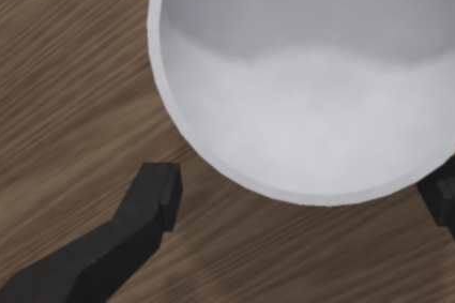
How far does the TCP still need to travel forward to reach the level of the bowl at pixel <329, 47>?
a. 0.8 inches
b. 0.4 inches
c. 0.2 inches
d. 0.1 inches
a
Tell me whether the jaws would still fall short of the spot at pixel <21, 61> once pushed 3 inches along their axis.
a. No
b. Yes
a
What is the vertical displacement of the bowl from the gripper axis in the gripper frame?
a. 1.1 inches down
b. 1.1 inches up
b
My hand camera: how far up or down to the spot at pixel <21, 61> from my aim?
0.7 inches up
